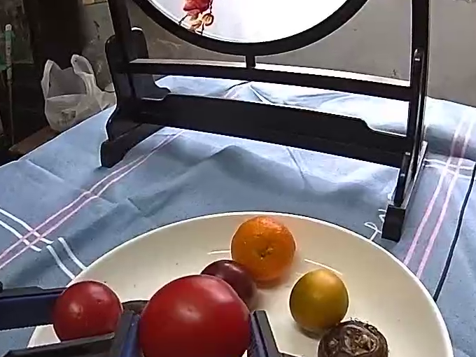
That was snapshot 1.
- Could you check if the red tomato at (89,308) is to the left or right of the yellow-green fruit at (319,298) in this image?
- Left.
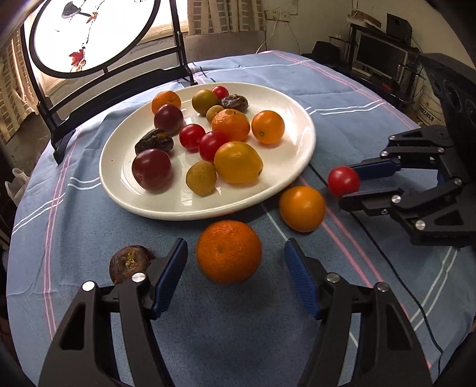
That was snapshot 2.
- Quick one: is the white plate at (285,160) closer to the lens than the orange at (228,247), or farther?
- Farther.
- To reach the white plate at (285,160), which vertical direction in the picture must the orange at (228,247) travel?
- Up.
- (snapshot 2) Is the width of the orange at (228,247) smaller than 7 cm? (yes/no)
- Yes.
